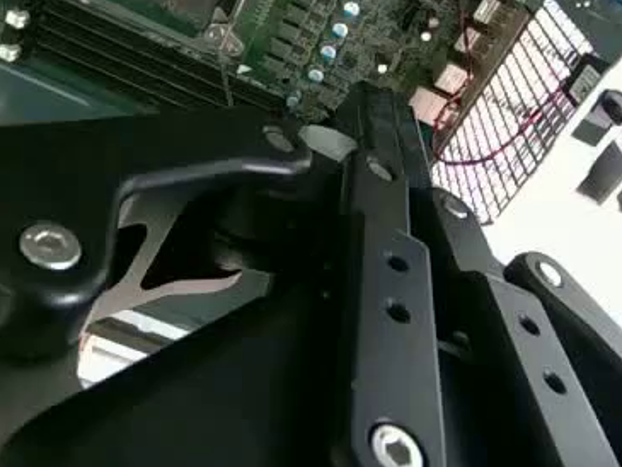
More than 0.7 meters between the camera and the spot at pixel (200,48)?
nope

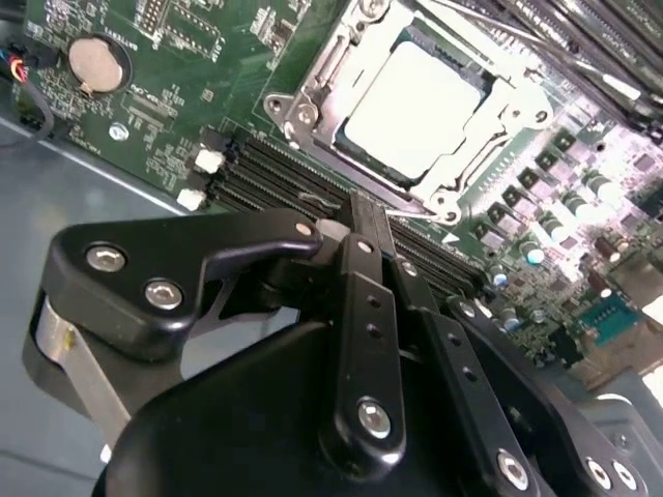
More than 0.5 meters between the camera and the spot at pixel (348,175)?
nope

